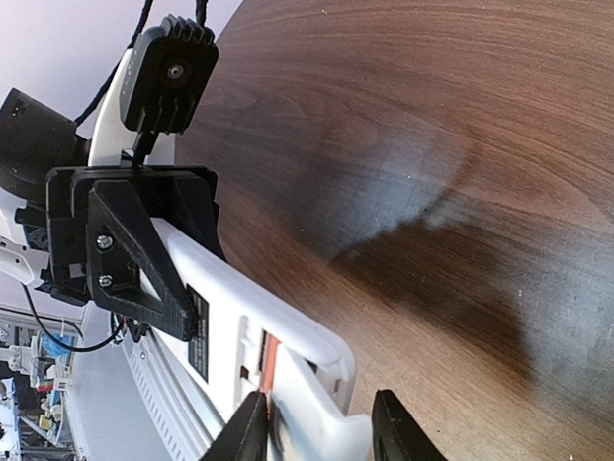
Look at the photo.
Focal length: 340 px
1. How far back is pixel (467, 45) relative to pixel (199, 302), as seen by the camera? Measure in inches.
3.9 inches
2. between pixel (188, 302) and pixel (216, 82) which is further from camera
pixel (216, 82)
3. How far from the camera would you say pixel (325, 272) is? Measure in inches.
9.7 inches
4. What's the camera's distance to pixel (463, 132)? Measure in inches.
7.9 inches
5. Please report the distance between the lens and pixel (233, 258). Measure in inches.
12.6 inches
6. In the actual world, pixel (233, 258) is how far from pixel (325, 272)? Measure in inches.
4.4 inches
